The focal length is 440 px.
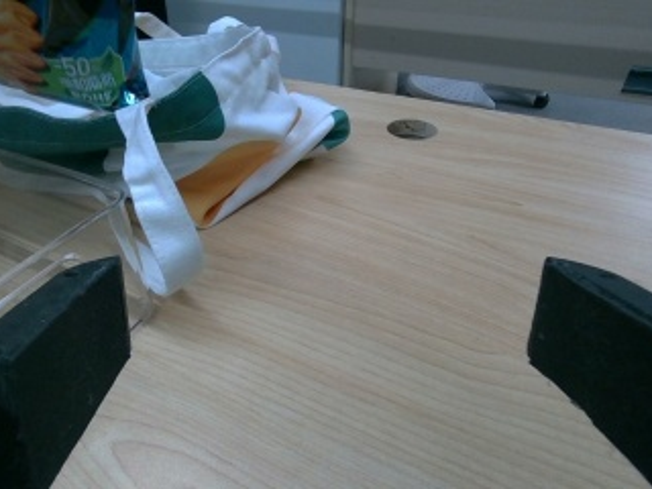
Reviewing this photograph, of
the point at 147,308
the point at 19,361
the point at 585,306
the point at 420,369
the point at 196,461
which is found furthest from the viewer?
the point at 147,308

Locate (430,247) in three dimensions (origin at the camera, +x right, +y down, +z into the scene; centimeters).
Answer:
(6.9, 0.2, 30.0)

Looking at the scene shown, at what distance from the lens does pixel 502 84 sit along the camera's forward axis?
1334 mm

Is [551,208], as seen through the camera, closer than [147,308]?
No

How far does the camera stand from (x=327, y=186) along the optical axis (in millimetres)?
363

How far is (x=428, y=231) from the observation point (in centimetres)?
31.5

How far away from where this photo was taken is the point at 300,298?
0.851 ft

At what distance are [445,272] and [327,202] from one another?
107mm

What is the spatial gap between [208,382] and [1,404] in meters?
0.16

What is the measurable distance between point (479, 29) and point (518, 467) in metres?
1.34

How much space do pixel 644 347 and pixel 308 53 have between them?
1574mm

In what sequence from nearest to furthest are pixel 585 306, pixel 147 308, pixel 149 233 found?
pixel 585 306 → pixel 149 233 → pixel 147 308

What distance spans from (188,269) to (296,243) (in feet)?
0.32

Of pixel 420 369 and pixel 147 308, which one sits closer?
pixel 420 369

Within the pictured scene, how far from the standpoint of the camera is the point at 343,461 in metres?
0.18

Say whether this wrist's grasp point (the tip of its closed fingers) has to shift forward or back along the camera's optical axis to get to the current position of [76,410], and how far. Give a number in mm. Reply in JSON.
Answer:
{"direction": "back", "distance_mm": 42}

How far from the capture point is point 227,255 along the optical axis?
0.950ft

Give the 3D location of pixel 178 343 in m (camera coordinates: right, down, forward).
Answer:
(-0.079, 0.053, 0.230)

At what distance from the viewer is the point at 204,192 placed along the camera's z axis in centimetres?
31.5

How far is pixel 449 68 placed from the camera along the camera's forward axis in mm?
1372

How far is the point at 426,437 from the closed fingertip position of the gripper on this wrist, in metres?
0.12

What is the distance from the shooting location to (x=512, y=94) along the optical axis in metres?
1.84

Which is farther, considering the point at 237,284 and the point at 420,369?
the point at 237,284

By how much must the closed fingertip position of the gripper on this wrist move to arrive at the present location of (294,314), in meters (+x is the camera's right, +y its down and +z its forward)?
(-0.017, 0.033, 0.137)

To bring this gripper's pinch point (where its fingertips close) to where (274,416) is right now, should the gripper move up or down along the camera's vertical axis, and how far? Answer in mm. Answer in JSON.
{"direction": "down", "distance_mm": 72}

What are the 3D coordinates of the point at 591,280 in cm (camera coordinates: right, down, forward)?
(4.9, 0.7, 8.6)

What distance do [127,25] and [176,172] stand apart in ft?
0.32
